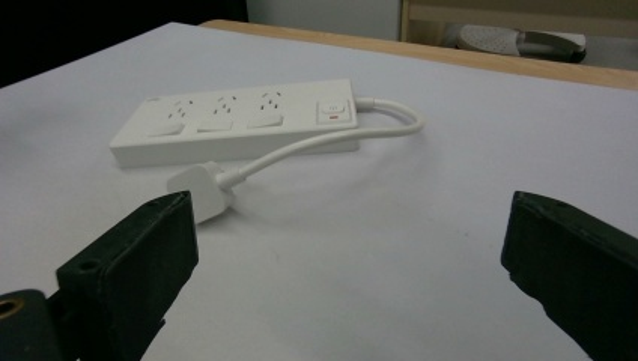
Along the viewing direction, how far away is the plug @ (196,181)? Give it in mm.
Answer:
roughly 214 mm
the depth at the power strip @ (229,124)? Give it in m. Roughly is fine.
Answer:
roughly 0.28 m
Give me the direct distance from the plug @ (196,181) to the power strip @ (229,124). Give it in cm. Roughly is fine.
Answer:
roughly 8 cm
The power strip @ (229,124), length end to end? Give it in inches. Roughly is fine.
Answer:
roughly 8 in
